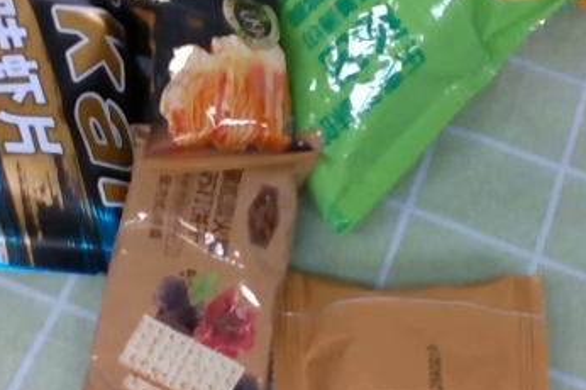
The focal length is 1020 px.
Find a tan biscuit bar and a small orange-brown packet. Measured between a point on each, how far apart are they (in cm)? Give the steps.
Tan biscuit bar: at (188, 363), depth ≈ 29.9 cm
Small orange-brown packet: at (412, 360), depth ≈ 30.3 cm
Offset in the image plane ≈ 6.6 cm
Depth offset = 30.3 - 29.9 = 0.4 cm
Distance = sqrt(offset in the image plane^2 + depth offset^2) = sqrt(6.6^2 + 0.4^2) = 6.6 cm
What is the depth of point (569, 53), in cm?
39.0
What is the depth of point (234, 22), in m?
0.313
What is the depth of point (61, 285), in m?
0.327
